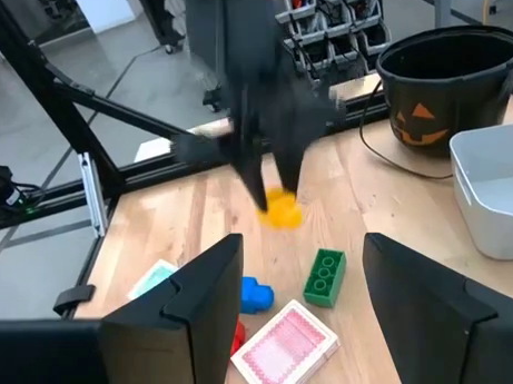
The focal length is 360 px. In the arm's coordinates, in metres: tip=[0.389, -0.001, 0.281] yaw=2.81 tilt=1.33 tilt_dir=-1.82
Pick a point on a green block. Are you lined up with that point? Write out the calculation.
Green block: pixel (322, 289)
Where the gripper would land if lowered vertically: below the image
Offset right in the image ≈ -0.024 m
Offset up in the image ≈ 0.176 m
Image right, in the arm's axes = (cos(yaw), sin(yaw)) = (cos(2.81), sin(2.81)) = (-0.946, 0.326)
Image up, in the arm's axes = (-sin(yaw), cos(yaw)) = (-0.326, -0.946)
Move = offset right × image right + offset up × image up = -0.024 × (-0.946, 0.326) + 0.176 × (-0.326, -0.946) = (-0.035, -0.174) m
New position = tip + move = (0.389, -0.001) + (-0.035, -0.174) = (0.354, -0.175) m
Distance to move = √((-0.035)² + (-0.174)²) = 0.177 m
Lined up (within 0.02 m)? 0.177 ≥ 0.02, so no
